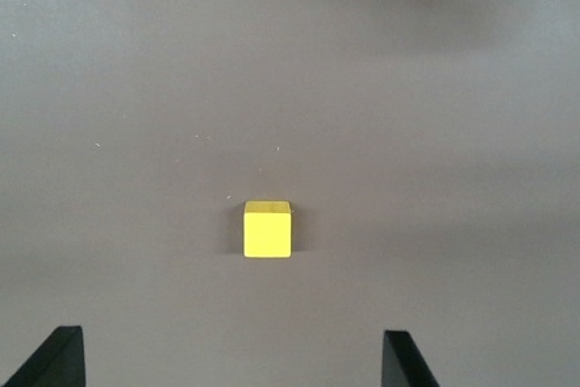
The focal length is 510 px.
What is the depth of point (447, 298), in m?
0.605
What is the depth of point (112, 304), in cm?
60.3
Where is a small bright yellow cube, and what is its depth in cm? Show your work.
Location: (266, 217)
Opposite edges: (267, 202), (267, 257)
Apparent size = 257 - 202 = 55 px
True size ≈ 6.0 cm
Depth = focal length × true size / apparent size = 510 × 6.0 / 55 = 55.6 cm
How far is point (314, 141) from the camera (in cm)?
56.8
